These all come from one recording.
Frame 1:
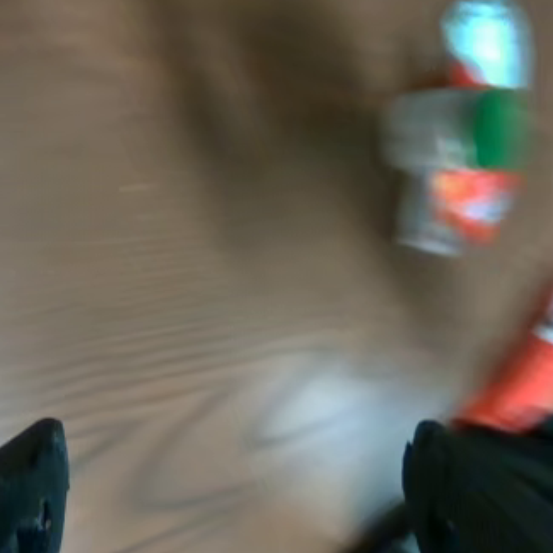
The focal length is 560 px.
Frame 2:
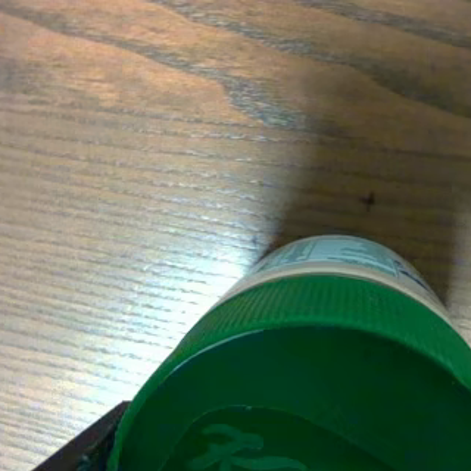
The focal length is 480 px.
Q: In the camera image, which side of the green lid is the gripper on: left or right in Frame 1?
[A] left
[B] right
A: A
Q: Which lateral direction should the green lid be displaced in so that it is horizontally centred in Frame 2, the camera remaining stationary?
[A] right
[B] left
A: B
